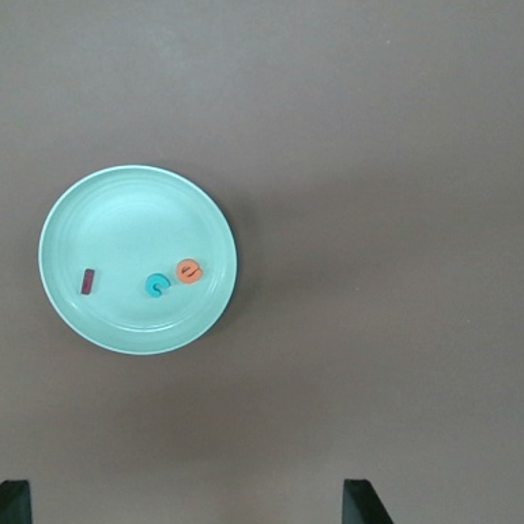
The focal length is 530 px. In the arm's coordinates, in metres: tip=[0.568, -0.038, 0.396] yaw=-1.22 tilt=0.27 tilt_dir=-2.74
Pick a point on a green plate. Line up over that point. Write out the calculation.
Green plate: pixel (123, 211)
Spot straight below the gripper: (205, 220)
Error right in the picture: about -0.083 m
Error up in the picture: about 0.010 m
Picture right, in the arm's axes = (cos(yaw), sin(yaw)) = (cos(-1.22), sin(-1.22)) = (0.344, -0.939)
Picture up, in the arm's axes = (-sin(yaw), cos(yaw)) = (0.939, 0.344)
Move = error right * picture right + error up * picture up = -0.083 * (0.344, -0.939) + 0.010 * (0.939, 0.344) = (-0.019, 0.081) m
New position = tip + move = (0.568, -0.038) + (-0.019, 0.081) = (0.549, 0.043) m
Distance to move = sqrt((-0.019)^2 + 0.081^2) = 0.083 m
Lined up before moving (within 0.02 m)? 0.083 >= 0.02, so no
